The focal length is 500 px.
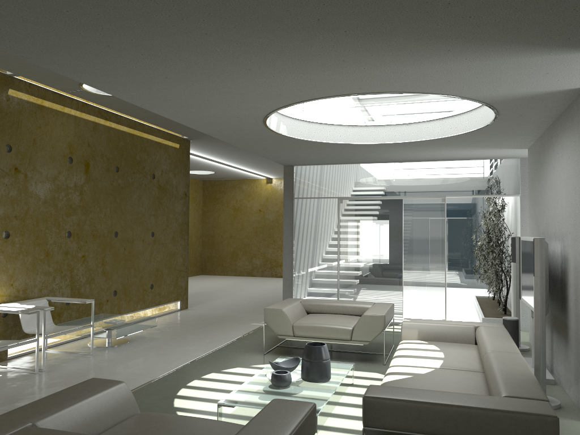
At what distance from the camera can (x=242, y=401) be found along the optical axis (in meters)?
3.87

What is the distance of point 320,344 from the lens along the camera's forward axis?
14.9 feet

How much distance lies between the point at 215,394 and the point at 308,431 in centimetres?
227

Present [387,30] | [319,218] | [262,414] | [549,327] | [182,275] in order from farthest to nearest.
[182,275]
[319,218]
[549,327]
[387,30]
[262,414]

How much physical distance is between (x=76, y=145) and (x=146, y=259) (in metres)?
2.38

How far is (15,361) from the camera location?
575 centimetres

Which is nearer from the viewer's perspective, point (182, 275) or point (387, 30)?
point (387, 30)

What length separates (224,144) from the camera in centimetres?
1037

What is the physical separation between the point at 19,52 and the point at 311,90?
7.16 ft

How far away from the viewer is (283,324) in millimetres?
6073

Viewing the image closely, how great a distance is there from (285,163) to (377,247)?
7.05 ft

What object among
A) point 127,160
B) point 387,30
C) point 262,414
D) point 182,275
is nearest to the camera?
point 262,414

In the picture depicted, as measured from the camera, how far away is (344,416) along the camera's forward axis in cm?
411

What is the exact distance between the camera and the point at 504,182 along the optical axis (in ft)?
26.0

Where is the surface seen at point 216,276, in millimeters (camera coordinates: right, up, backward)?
(-2474, -1981, -16813)

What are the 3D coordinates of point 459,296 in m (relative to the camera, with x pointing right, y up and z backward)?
(4.03, -1.88, -11.98)

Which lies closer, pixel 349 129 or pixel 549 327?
pixel 549 327

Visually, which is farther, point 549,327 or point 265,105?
point 549,327

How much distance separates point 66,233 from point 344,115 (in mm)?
3968

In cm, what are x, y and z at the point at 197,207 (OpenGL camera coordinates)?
(-315, 34, -1710)

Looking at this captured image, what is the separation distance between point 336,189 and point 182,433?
253 inches

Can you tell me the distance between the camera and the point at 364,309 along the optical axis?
651 cm

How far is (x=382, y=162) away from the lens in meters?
8.51
